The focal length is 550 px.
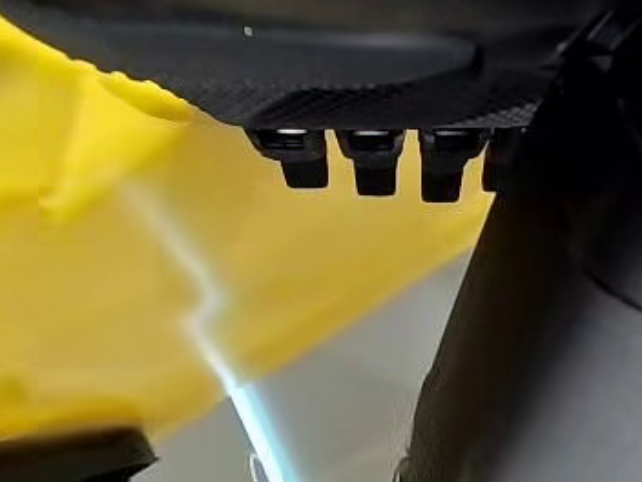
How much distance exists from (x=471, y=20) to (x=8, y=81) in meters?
0.19

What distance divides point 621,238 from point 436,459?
4.7cm

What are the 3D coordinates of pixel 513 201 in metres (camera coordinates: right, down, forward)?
(0.023, -0.005, 0.063)

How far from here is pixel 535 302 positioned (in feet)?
0.20

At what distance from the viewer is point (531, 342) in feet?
0.20

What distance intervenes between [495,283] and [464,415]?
20mm

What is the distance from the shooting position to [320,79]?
0.07 m

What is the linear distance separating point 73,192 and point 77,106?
40mm

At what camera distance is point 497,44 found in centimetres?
5.4

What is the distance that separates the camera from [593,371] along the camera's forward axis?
57 millimetres

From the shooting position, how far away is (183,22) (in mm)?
58

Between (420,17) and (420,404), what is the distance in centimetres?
6.4

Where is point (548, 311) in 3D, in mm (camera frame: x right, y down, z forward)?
(25, 8, 59)

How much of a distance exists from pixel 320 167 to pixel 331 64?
90 millimetres

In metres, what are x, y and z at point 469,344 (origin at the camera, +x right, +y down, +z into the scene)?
(0.020, 0.014, 0.073)

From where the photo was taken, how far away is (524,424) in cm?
6.4

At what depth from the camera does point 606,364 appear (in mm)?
56

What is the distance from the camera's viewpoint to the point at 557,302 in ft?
0.19
